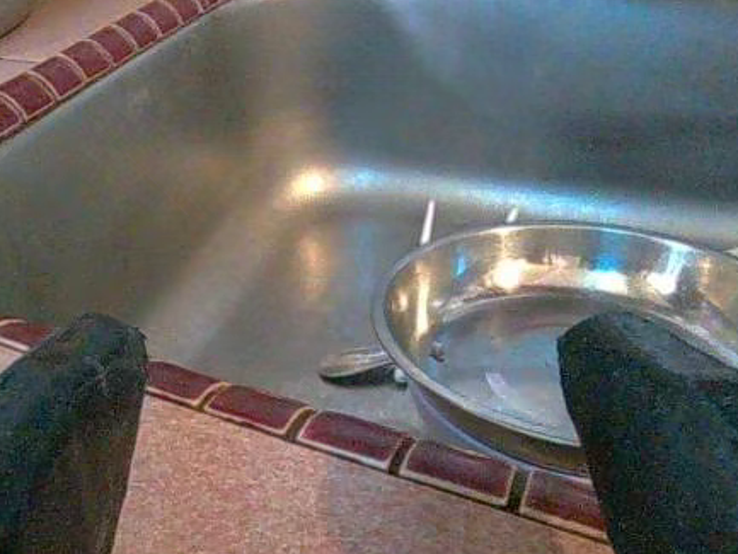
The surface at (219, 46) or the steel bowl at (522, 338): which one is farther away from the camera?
surface at (219, 46)
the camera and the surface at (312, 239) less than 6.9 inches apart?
Nope.
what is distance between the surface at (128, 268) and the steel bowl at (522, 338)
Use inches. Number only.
7.4
